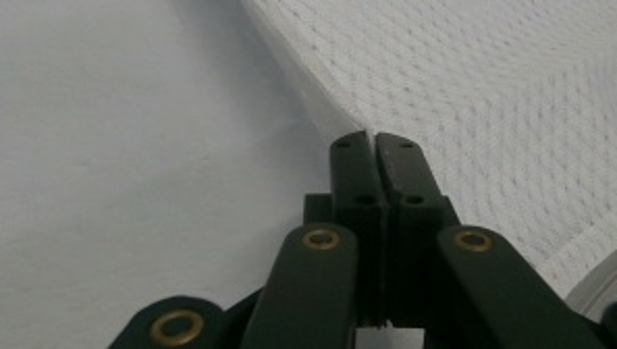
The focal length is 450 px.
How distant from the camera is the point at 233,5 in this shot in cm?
13.5

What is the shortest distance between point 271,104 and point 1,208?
2.61 inches

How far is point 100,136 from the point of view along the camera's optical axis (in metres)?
0.11

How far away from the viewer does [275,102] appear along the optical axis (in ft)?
0.40

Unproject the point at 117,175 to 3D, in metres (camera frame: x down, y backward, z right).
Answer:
(0.000, -0.112, -0.046)

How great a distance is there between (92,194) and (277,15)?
0.223 ft

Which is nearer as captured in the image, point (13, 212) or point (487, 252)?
point (487, 252)

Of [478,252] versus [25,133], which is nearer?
[478,252]

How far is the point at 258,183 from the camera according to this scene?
0.12 m

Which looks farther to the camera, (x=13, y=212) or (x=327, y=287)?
(x=13, y=212)

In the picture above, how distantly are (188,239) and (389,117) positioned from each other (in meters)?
0.06

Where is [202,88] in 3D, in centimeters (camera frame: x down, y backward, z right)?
(-2.4, -12.7, -2.9)

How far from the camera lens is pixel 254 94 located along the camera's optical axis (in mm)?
128

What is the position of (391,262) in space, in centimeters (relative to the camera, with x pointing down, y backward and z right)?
(1.6, -8.2, 1.5)

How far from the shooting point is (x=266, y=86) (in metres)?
0.13

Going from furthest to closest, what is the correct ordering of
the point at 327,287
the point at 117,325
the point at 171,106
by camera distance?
the point at 171,106
the point at 117,325
the point at 327,287

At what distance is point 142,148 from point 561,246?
0.400ft

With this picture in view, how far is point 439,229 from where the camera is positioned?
3.08 inches

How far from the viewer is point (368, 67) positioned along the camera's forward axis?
135mm

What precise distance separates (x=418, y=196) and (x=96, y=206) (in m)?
0.07

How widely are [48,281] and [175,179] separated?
0.04m

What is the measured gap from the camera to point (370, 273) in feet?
0.27

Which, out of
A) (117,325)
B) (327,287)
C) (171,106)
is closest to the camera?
(327,287)
